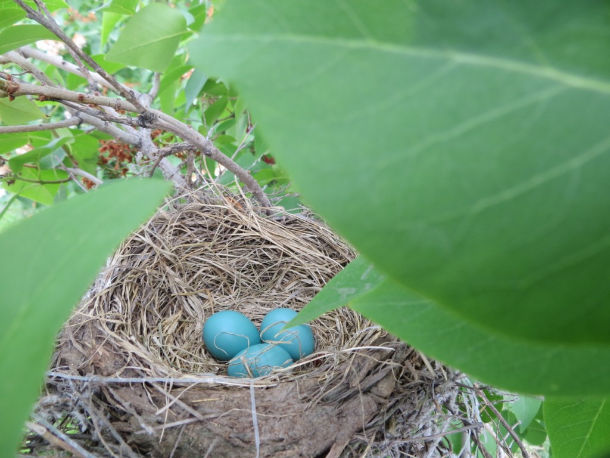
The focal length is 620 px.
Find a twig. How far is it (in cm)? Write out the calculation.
Position in the image: (159, 380)
Edges: (48, 374), (273, 383)
Size in the image = √((273 − 48)² + (383 − 374)²) = 225 px
Real size ≈ 9.0 cm
Depth = focal length × real size / size in the image = 620 × 9.0 / 225 = 24.8 cm
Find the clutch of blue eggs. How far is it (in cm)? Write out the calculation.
Position in the image: (257, 342)
Edges: (203, 340), (314, 344)
Size in the image = √((314 − 203)² + (344 − 340)²) = 111 px
Real size ≈ 5.7 cm
Depth = focal length × real size / size in the image = 620 × 5.7 / 111 = 31.8 cm
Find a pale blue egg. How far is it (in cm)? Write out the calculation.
Position in the image: (258, 361)
Edges: (227, 368), (289, 355)
Size in the image = √((289 − 227)² + (368 − 355)²) = 63 px
Real size ≈ 3.1 cm
Depth = focal length × real size / size in the image = 620 × 3.1 / 63 = 30.5 cm
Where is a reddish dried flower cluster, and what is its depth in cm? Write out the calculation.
Position in the image: (116, 156)
Edges: (99, 142), (128, 169)
Size in the image = √((128 − 99)² + (169 − 142)²) = 40 px
Real size ≈ 2.3 cm
Depth = focal length × real size / size in the image = 620 × 2.3 / 40 = 35.6 cm
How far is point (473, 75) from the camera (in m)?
0.117
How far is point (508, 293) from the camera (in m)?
0.116
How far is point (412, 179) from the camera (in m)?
0.115
